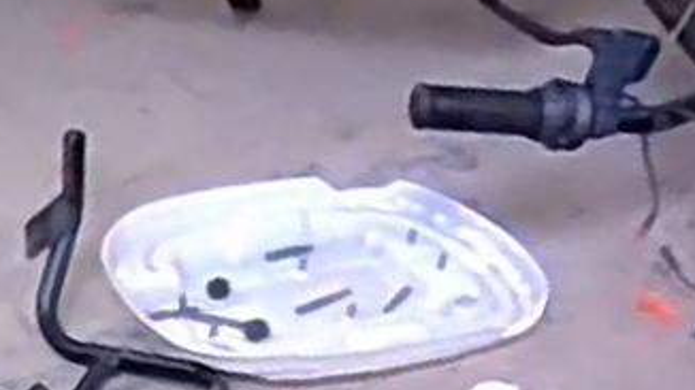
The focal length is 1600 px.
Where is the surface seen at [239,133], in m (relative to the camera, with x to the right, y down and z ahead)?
(-0.111, -0.064, 1.654)

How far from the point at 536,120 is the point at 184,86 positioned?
22.25 inches

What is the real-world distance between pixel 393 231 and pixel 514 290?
12.4cm

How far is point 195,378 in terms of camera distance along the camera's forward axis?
1.18 metres

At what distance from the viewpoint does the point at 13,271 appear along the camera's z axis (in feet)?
4.36

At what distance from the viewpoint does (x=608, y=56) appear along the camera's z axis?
1.25 meters

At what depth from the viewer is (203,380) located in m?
1.18

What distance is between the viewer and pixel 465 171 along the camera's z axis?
162.4cm

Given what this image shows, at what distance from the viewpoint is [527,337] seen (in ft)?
4.30

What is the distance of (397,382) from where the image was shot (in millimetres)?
1216

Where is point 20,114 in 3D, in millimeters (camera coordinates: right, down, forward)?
(-332, -83, 1611)

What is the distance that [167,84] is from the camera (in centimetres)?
169.2

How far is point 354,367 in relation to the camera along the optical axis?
121.6 centimetres

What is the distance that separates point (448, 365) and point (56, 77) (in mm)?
626

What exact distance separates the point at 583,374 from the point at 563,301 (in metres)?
0.23

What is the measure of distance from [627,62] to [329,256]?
310 millimetres

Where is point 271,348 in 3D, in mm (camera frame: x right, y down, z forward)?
(-58, 118, 1232)
